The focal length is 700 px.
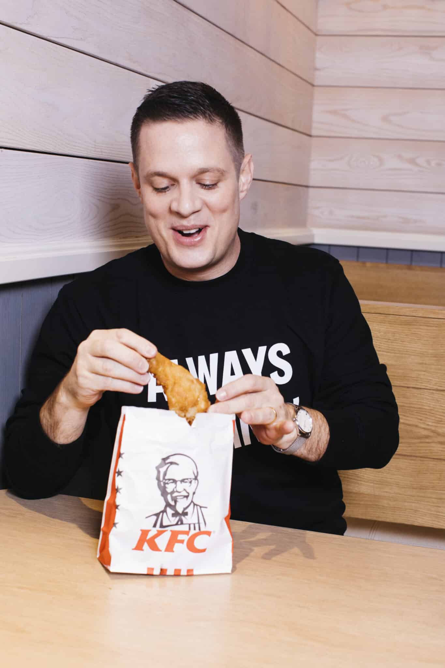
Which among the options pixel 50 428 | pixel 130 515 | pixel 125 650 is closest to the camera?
pixel 125 650

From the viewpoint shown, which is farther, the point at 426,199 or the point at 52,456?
the point at 426,199

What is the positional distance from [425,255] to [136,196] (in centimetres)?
164

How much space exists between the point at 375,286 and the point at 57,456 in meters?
1.61

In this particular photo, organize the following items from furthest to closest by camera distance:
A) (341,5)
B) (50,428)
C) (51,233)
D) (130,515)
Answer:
(341,5)
(51,233)
(50,428)
(130,515)

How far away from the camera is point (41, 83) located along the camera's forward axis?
1.20 metres

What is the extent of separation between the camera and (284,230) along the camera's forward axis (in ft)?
8.66

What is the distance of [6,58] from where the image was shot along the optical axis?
3.61 ft

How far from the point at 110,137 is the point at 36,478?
0.75m

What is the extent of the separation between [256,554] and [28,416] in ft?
1.41

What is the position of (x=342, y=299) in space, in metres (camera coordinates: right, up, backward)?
(0.23, 0.07, -1.35)

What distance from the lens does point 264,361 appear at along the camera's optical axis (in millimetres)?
1239

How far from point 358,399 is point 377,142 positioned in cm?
191

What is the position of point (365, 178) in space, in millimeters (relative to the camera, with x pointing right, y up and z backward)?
(598, 647, -2912)

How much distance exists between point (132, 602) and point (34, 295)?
2.22 ft

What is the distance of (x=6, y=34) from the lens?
109cm

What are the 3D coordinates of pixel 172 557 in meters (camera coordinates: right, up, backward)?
(-0.06, -0.26, -0.82)

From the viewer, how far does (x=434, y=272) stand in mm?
2447

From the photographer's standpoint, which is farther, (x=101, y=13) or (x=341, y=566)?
(x=101, y=13)

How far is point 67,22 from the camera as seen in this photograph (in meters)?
1.24

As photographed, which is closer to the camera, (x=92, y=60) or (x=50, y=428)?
(x=50, y=428)

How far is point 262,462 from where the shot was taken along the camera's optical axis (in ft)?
4.10

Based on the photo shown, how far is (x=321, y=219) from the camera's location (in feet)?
9.83
